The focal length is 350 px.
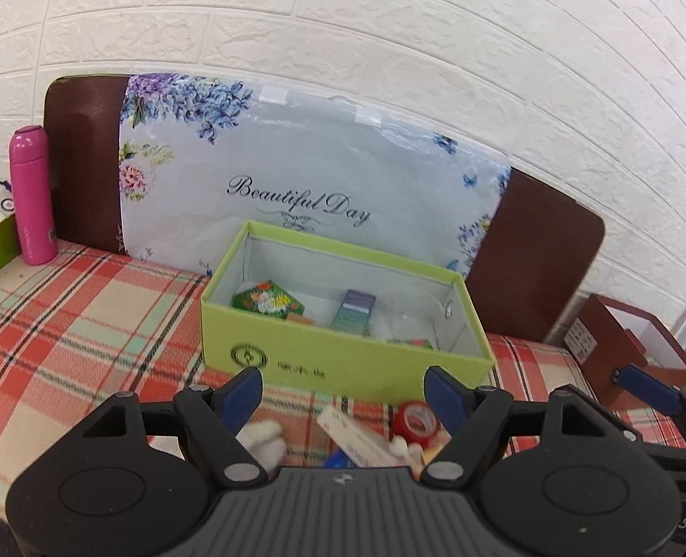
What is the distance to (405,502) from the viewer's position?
5.1 cm

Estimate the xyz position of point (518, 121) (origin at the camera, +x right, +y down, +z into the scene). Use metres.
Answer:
(0.220, -0.200, 0.362)

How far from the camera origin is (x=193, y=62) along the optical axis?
32.2cm

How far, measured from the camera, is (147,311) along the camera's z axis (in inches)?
13.88

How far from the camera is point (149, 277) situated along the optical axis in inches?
15.91

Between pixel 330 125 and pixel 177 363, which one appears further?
pixel 330 125

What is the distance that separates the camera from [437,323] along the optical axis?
451mm

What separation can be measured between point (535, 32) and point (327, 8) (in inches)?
10.01

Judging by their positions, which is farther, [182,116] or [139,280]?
[139,280]

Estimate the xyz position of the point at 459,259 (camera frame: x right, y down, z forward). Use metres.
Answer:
(0.155, -0.026, 0.440)

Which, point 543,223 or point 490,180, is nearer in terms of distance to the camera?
point 490,180

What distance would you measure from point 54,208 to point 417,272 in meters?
0.554

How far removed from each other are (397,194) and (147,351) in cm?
32.8

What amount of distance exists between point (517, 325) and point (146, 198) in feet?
1.898

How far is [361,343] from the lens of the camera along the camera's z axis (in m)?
0.288

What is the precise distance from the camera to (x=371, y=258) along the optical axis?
0.421 meters

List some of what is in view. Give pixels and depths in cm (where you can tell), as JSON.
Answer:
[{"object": "green box", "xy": [348, 358], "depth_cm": 29.9}, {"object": "pink bottle", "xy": [32, 196]}]

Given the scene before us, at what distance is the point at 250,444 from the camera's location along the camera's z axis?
9.44 inches
